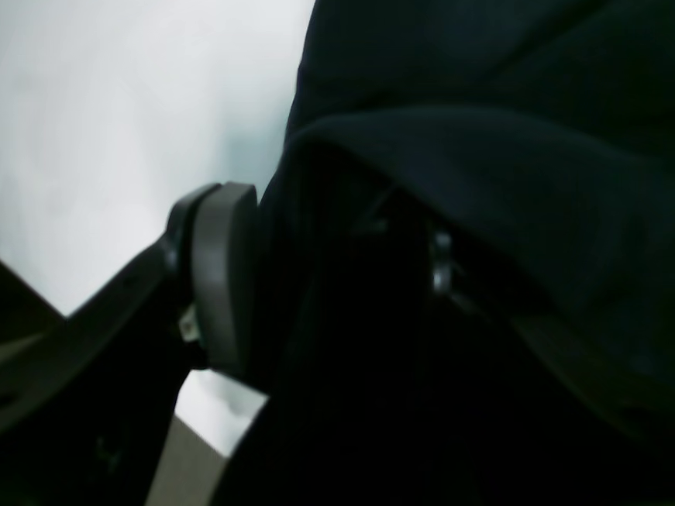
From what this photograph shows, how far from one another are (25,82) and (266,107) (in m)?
0.174

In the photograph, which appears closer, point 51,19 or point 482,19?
point 482,19

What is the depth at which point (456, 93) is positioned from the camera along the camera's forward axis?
0.149m

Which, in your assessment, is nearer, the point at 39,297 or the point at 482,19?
the point at 482,19

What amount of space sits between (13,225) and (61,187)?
59 mm

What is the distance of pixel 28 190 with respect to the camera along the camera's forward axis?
26.1cm

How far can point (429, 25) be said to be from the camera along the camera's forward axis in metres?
0.149

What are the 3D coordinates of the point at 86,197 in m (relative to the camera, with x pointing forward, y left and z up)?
(0.242, 0.148, 0.033)

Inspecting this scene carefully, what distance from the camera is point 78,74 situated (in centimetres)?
23.4

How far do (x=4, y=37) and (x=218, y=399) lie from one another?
0.857ft

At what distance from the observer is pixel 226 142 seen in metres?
0.205

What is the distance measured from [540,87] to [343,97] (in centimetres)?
6.6

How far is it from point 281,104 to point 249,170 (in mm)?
34

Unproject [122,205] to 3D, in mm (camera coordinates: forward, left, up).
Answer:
(232, 121, 26)

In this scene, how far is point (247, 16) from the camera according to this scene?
0.193m

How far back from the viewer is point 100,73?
0.749 ft

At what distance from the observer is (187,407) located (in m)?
0.237

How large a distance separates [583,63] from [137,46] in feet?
0.672

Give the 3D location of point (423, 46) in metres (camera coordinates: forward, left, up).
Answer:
(0.151, -0.030, 0.072)

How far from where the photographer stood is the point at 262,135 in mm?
197
